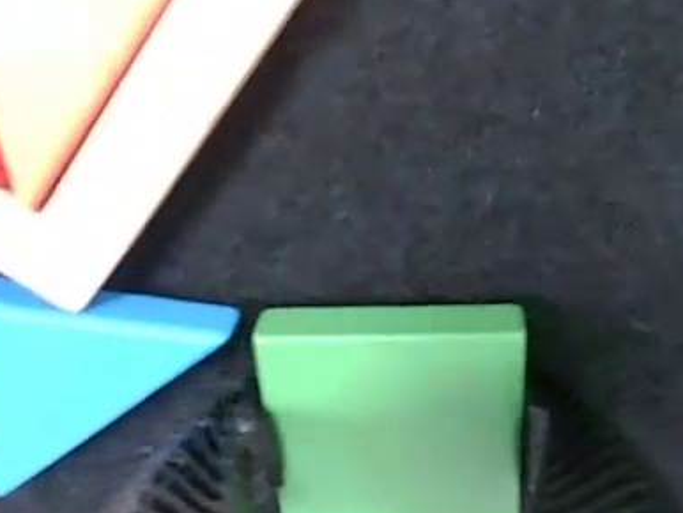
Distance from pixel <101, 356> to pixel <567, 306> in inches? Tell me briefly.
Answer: Somewhere around 2.4 inches.
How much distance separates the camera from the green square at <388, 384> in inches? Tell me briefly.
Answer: 4.2 inches or so.
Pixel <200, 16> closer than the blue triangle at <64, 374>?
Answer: yes
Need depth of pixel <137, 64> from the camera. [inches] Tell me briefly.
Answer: About 3.6 inches.
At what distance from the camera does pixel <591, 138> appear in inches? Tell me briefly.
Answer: About 3.7 inches.
